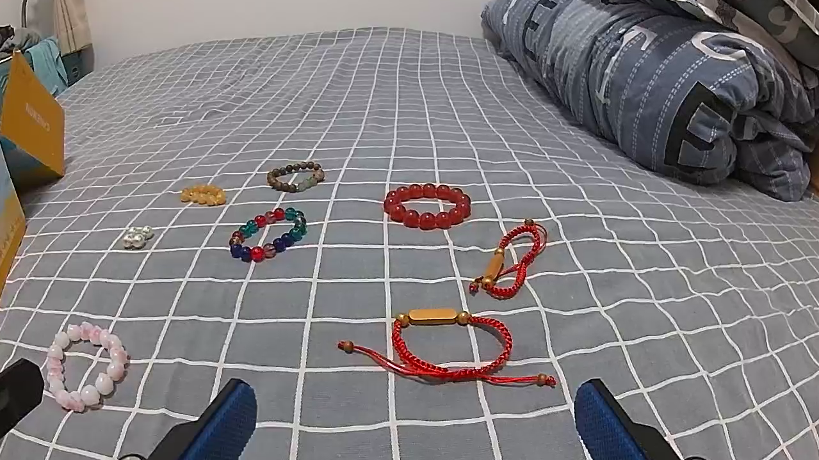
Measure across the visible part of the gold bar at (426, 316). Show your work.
Physical size ≈ 2.9 cm
Edges: (408, 317), (456, 316)
Size in pixels = √((456 − 408)² + (317 − 316)²) = 48 px
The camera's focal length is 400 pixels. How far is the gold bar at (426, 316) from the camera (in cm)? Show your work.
Distance from the camera = focal length × physical size ÷ size in pixels = 400 × 2.9 ÷ 48 = 24.2 cm
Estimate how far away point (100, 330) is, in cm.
19.9
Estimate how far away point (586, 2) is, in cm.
56.6
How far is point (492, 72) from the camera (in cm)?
85.9
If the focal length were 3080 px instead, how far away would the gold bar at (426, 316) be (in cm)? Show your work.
Distance from the camera = focal length × physical size ÷ size in pixels = 3080 × 2.9 ÷ 48 = 186.1 cm
